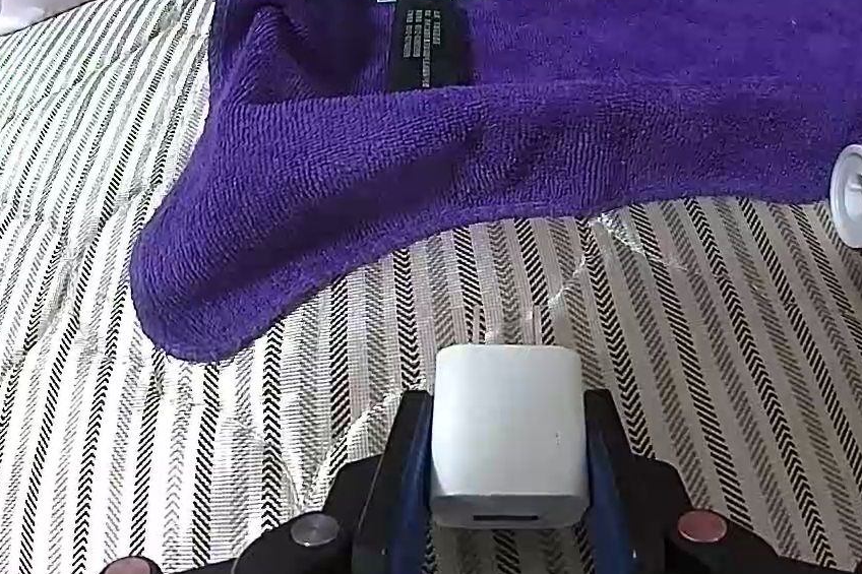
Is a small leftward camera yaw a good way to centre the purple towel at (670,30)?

No.

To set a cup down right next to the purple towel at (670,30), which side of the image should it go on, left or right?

Right.

